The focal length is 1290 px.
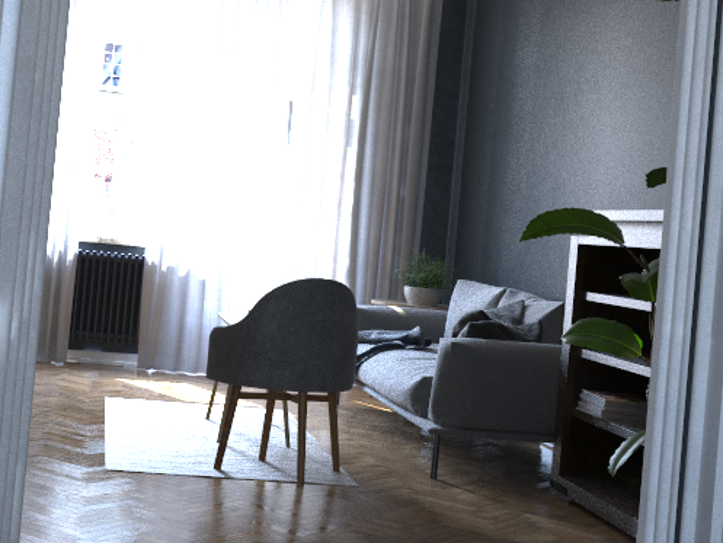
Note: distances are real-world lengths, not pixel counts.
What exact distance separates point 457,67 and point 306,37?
3.65 ft

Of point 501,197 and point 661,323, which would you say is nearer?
point 661,323

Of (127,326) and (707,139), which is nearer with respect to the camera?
(707,139)

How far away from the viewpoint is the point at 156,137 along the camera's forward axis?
27.5 ft

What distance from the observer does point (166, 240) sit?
835cm

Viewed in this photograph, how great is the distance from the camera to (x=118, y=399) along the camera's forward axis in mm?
6903

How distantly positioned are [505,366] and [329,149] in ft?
11.2

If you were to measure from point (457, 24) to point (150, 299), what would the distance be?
2833mm

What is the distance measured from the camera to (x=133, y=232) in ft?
28.6

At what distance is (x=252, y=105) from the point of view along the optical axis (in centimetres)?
846

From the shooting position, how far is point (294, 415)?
6.99m

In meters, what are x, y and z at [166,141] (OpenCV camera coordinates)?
(-1.28, -0.85, 8.37)

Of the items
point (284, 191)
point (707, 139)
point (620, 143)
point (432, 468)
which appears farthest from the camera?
point (284, 191)

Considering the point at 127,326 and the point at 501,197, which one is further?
the point at 127,326

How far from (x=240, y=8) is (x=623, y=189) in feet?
11.2

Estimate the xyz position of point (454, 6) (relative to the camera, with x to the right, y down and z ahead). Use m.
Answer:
(0.64, -1.83, 8.89)

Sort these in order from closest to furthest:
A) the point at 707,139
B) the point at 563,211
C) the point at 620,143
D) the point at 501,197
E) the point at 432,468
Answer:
the point at 707,139, the point at 563,211, the point at 432,468, the point at 620,143, the point at 501,197

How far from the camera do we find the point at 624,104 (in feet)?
20.0

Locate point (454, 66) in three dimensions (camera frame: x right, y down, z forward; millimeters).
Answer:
(642, -1419, 8912)

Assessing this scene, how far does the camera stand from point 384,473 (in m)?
5.52

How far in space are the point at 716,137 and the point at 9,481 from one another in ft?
3.93

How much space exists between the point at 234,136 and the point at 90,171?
1.05 m

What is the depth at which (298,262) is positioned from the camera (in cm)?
853
